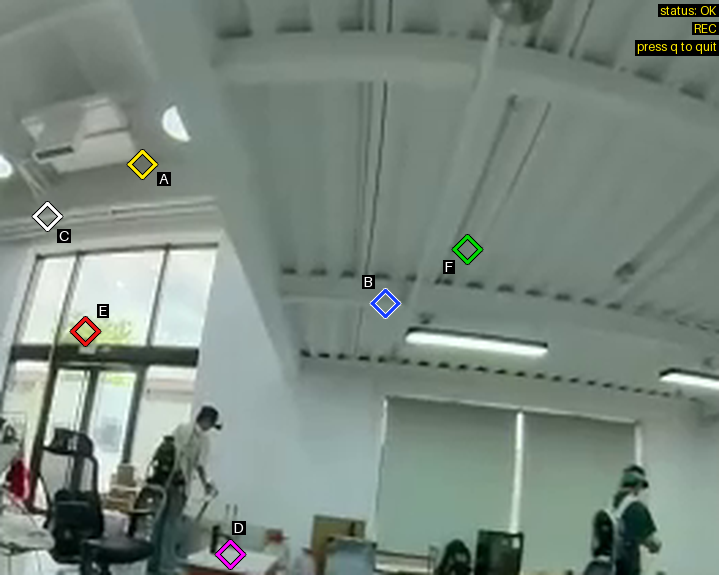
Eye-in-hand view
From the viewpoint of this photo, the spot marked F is 3.10 meters away.
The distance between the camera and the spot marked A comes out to 5.64 meters.
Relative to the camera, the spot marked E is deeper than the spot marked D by 3.32 meters.
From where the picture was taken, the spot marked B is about 3.40 meters away.
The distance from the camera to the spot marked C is 5.21 meters.
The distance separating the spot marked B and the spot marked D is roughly 2.22 meters.
